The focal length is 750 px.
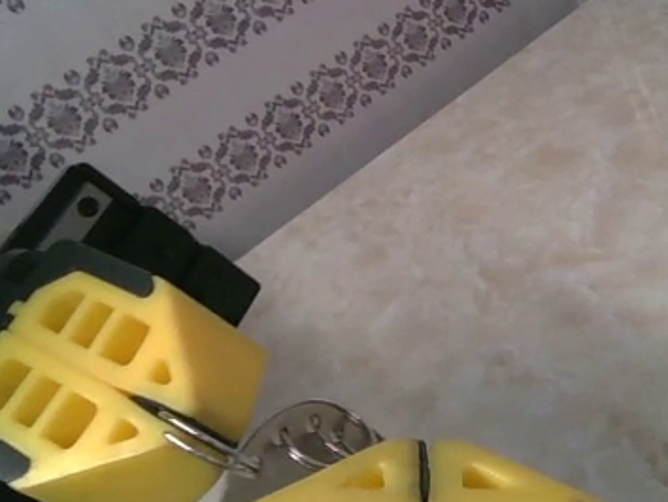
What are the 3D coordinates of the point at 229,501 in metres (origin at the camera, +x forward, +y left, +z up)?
(0.152, 0.020, -0.049)

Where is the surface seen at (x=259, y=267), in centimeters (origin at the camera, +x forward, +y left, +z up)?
(75.5, 7.2, -1.5)

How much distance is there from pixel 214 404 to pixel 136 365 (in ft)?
0.064

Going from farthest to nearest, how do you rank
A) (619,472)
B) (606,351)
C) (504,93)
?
1. (504,93)
2. (606,351)
3. (619,472)

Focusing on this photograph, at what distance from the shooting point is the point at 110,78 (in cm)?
73.6

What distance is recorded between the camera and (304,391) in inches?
22.19

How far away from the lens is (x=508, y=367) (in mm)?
470

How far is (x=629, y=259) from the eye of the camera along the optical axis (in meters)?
0.482

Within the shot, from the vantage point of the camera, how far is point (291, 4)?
77.6 cm

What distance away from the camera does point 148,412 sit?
154 mm

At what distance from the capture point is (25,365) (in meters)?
0.175

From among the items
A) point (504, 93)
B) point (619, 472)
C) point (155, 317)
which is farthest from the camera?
point (504, 93)

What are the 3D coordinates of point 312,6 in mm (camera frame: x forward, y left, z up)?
(785, 23, 261)

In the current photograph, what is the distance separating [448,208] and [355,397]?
207mm

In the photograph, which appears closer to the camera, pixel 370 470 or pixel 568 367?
pixel 370 470

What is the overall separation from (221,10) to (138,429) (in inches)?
26.21

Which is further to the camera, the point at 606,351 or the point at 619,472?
the point at 606,351

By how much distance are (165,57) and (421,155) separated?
0.274 m

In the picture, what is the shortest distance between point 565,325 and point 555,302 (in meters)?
0.025

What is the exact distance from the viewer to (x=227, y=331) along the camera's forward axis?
0.571 feet

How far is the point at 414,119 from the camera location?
87.1 centimetres

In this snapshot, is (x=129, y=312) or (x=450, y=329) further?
(x=450, y=329)

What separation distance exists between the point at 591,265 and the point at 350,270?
228 millimetres
